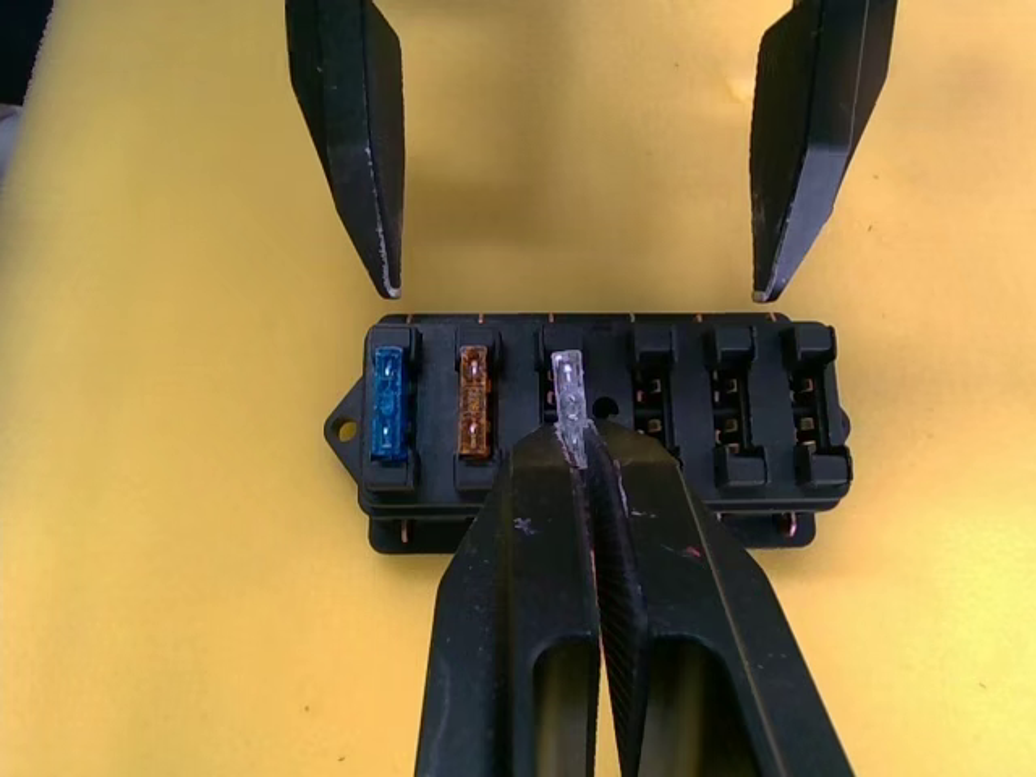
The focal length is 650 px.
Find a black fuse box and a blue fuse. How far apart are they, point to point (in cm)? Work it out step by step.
Black fuse box: pixel (732, 389), depth ~ 12.5 cm
Blue fuse: pixel (390, 365), depth ~ 11.8 cm
Difference in the image plane ~ 6.5 cm
Depth difference = 12.5 - 11.8 = 0.7 cm
Straight-line distance = sqrt(difference in the image plane**2 + depth difference**2) = sqrt(6.5**2 + 0.7**2) = 6.5 cm
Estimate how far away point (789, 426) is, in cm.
12.1
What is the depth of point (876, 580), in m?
0.14
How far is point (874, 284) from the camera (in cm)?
15.4
